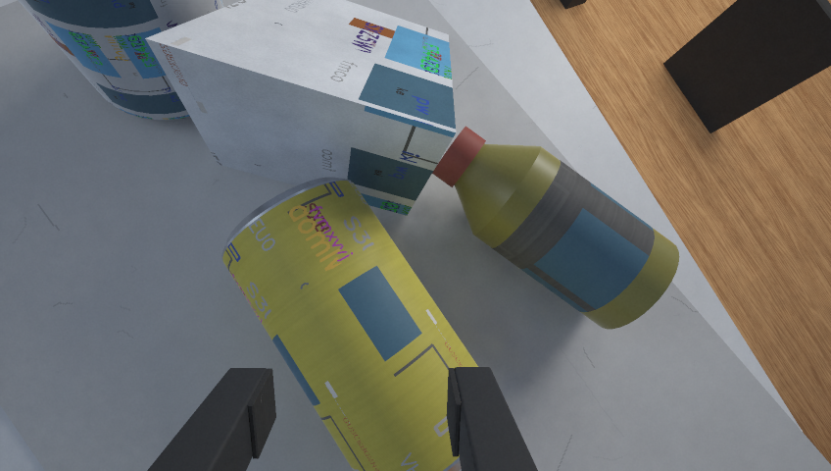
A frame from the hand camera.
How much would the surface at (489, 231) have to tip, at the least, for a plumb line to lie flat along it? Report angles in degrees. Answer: 13 deg
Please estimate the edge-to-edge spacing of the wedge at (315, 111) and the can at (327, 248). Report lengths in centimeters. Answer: 0.6cm
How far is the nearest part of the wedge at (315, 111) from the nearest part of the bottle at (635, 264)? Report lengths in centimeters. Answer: 0.5cm
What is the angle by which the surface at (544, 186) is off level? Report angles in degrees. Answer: 6 deg
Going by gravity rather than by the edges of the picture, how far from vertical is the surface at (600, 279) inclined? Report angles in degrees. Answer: 45 deg
